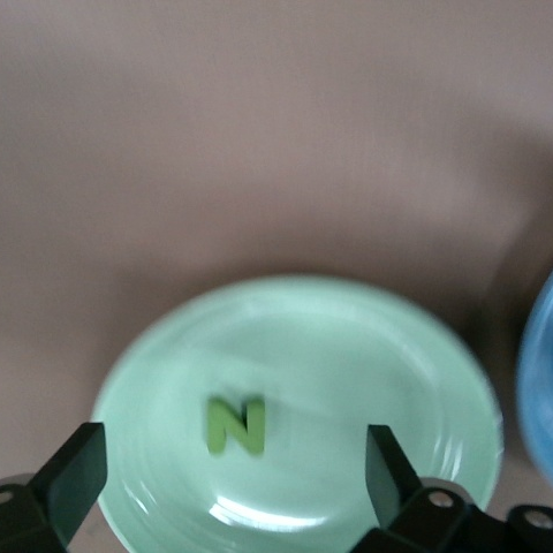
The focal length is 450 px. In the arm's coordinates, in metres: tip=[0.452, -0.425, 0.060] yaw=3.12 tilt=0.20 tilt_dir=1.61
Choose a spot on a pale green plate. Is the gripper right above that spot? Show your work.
Pale green plate: at (353, 358)
Spot straight below the gripper: (241, 368)
Error right in the image ≈ 0.056 m
Error up in the image ≈ 0.005 m
Image right, in the arm's axes = (cos(yaw), sin(yaw)) = (cos(3.12), sin(3.12)) = (-1.000, 0.022)
Image up, in the arm's axes = (-sin(yaw), cos(yaw)) = (-0.022, -1.000)
Move = error right × image right + error up × image up = 0.056 × (-1.000, 0.022) + 0.005 × (-0.022, -1.000) = (-0.056, -0.004) m
New position = tip + move = (0.452, -0.425) + (-0.056, -0.004) = (0.396, -0.429) m
Distance to move = √((-0.056)² + (-0.004)²) = 0.056 m
Lined up (within 0.02 m)? 0.056 ≥ 0.02, so no
